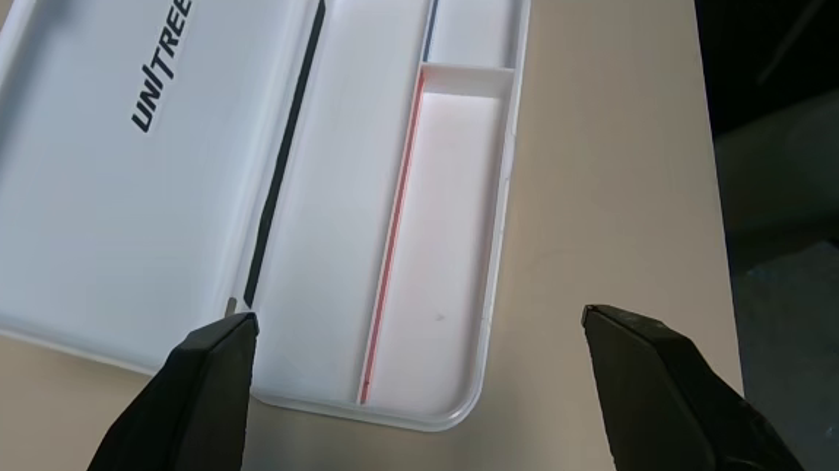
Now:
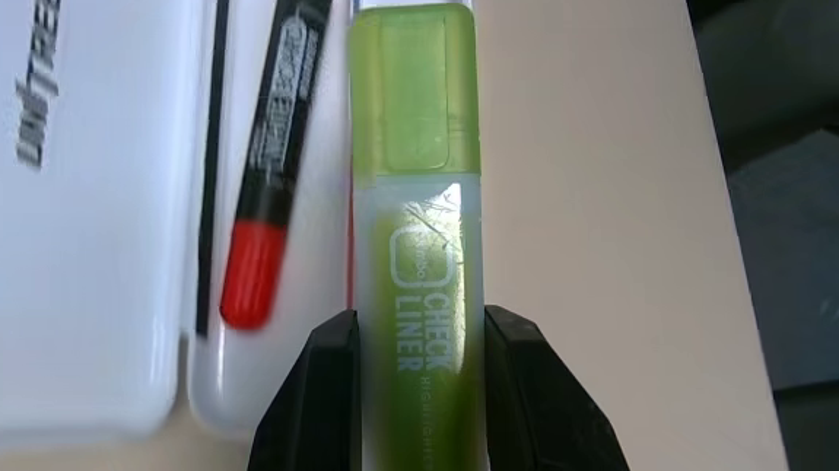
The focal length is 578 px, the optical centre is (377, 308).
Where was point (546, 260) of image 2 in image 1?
[560, 292]
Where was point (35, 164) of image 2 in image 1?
[144, 127]
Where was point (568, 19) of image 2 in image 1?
[605, 96]
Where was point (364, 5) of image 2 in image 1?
[432, 57]
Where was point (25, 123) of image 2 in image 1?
[143, 96]
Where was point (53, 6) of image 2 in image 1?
[183, 12]
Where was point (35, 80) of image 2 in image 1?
[158, 66]
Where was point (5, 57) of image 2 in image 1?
[140, 41]
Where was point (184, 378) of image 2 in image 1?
hidden
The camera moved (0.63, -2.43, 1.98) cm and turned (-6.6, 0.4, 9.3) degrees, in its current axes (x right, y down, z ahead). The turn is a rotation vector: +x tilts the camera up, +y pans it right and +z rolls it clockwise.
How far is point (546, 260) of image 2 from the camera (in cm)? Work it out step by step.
Match in image 1: (560, 292)
Lens distortion: small
Corrected for the turn = (560, 292) rotated by (6.6, -0.4, -9.3) degrees = (547, 196)
Disparity in y = 196 - 260 = -64 px
Pixels from centre = 196 - 308 = -112 px
Depth = (focal length * move down - pixels from centre * move ahead) / disparity = (578 * (-2.43) - (-112) * 1.98) / (-64) = (-1404.54 - (-221.76)) / (-64) = -1182.78 / (-64) = 18.5 cm
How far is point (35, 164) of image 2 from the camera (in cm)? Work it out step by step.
Match in image 1: (144, 127)
Lens distortion: small
Corrected for the turn = (144, 127) rotated by (6.6, -0.4, -9.3) degrees = (97, 93)
Disparity in y = 93 - 164 = -71 px
Pixels from centre = 93 - 308 = -215 px
Depth = (focal length * move down - pixels from centre * move ahead) / disparity = (578 * (-2.43) - (-215) * 1.98) / (-71) = (-1404.54 - (-425.7)) / (-71) = -978.84 / (-71) = 13.8 cm
